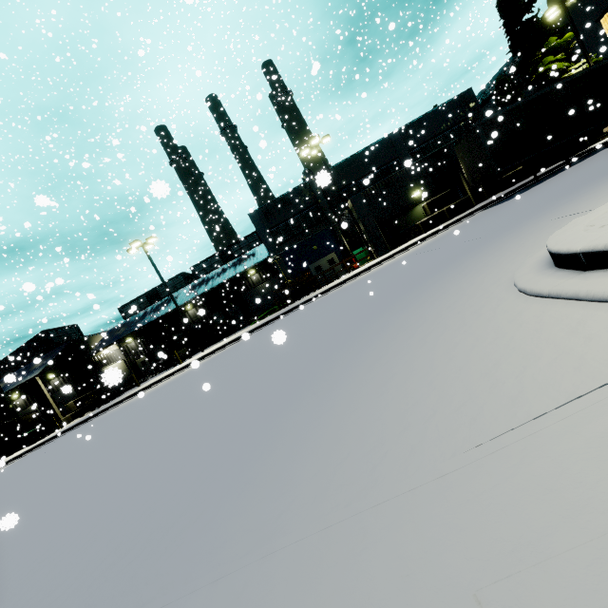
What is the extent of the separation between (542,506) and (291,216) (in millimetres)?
31679

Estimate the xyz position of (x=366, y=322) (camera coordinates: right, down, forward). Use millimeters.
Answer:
(1143, 340, 5586)

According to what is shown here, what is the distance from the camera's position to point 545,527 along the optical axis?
1067 millimetres

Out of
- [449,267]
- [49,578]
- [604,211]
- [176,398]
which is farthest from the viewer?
[176,398]

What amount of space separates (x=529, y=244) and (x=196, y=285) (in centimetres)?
3683

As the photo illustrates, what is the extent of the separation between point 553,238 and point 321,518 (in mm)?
3653

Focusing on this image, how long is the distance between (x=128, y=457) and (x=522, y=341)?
232 inches

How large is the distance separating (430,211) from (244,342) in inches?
632

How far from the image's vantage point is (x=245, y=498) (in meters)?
2.20

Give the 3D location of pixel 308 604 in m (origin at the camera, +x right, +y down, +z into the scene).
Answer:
(0.02, 1.22, 1.23)

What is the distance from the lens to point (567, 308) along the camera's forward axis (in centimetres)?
241

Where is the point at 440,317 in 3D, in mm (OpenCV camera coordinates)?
(1690, 171, 3768)

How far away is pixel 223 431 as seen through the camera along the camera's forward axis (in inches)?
152

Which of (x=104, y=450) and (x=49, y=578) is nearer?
(x=49, y=578)

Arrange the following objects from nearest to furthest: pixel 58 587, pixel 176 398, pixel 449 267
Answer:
1. pixel 58 587
2. pixel 449 267
3. pixel 176 398

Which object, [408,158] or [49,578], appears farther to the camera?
[408,158]

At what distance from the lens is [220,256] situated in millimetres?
42062

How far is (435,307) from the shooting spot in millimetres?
4262

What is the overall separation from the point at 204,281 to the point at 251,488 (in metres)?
37.0

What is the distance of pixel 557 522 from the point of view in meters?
1.06

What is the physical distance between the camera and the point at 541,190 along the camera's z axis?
11.8 meters

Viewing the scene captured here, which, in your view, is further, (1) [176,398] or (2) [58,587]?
(1) [176,398]

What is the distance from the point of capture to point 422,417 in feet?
6.64
